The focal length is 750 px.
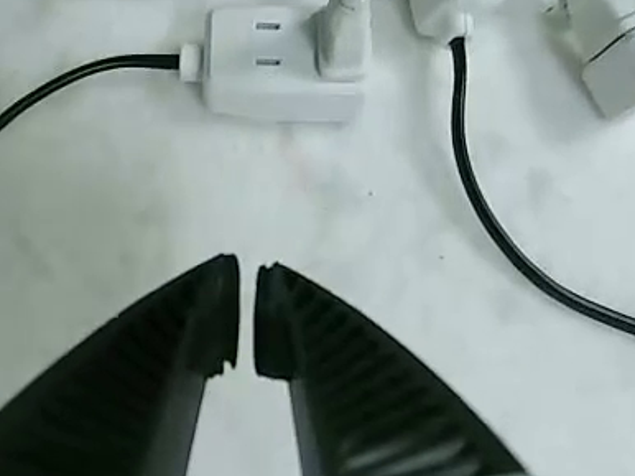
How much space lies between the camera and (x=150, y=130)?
8.60 inches

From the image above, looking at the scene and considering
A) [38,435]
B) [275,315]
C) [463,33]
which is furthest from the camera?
[463,33]

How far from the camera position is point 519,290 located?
221mm

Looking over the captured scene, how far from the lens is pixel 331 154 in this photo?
8.83 inches

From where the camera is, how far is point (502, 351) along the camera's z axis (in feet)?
0.706

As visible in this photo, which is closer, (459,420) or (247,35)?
(459,420)

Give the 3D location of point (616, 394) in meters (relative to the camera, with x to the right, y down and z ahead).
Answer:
(0.081, 0.042, 0.216)

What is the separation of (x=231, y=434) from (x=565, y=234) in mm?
112

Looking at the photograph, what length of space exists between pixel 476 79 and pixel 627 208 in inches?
2.33

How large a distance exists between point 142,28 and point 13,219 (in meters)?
0.071

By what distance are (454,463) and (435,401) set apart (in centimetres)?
1.3

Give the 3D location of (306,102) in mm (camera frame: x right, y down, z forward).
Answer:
(-3, -40, 220)

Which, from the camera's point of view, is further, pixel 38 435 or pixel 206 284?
pixel 206 284

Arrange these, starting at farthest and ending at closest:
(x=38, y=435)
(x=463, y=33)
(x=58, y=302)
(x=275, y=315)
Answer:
(x=463, y=33) > (x=58, y=302) > (x=275, y=315) > (x=38, y=435)

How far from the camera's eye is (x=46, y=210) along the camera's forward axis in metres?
0.208

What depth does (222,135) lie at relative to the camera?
0.221 metres

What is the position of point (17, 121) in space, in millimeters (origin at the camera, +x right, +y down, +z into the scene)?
(-89, -34, 214)

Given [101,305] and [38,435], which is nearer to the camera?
[38,435]

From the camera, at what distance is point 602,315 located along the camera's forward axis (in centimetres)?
21.9

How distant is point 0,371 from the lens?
0.640 ft

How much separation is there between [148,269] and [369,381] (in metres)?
0.115

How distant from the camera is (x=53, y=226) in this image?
8.14 inches

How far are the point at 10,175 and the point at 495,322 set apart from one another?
0.144 metres
